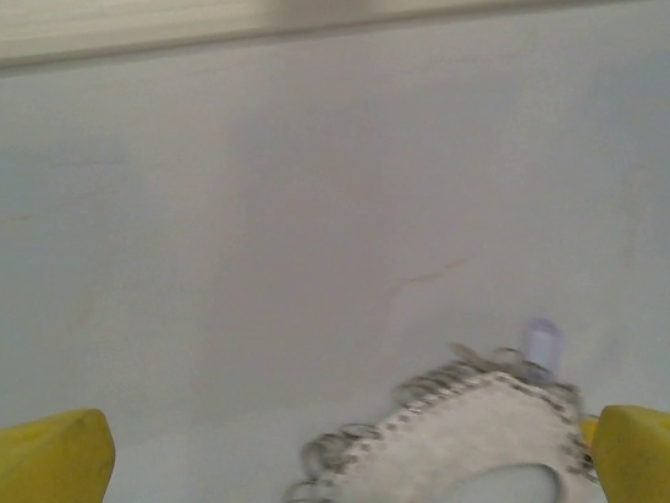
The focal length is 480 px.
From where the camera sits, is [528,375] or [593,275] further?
[593,275]

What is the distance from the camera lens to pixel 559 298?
0.345 m

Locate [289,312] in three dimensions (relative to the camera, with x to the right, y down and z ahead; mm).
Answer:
(-31, 42, 331)

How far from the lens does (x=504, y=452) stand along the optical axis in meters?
0.287

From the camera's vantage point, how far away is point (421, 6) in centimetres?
53.5

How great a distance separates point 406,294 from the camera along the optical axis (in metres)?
0.342

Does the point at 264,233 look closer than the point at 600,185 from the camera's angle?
Yes

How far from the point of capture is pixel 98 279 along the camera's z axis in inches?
13.37

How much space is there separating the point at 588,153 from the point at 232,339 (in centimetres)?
34.4

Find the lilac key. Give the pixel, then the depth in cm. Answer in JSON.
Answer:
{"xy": [542, 342], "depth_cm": 32.6}

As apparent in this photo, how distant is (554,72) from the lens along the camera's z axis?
0.480 meters

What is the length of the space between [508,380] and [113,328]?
0.862ft

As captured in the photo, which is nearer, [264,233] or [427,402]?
[427,402]

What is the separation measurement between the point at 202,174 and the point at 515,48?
34.9 cm

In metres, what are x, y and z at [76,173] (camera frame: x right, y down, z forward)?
(-0.209, -0.063, 0.390)

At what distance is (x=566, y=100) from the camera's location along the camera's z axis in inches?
18.00

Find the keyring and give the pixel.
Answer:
(441, 443)

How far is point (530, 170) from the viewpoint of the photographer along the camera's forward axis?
0.409 m

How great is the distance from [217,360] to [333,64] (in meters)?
0.310
